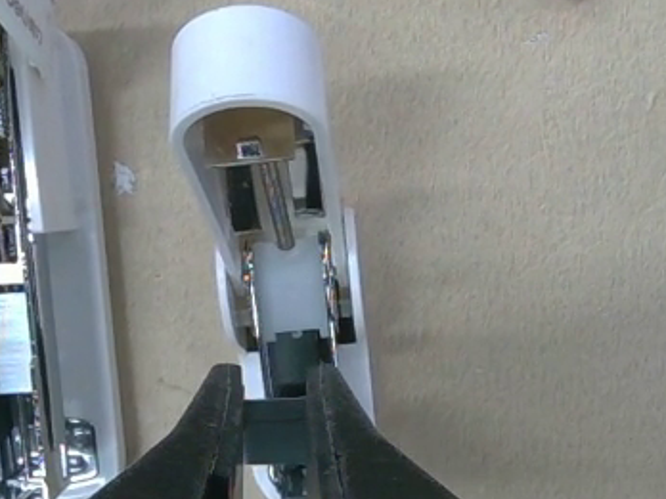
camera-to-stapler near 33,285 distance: 15.4cm
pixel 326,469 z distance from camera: 9.4cm
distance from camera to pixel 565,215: 17.9cm
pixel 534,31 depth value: 17.7cm
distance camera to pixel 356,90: 17.8cm
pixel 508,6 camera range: 17.6cm
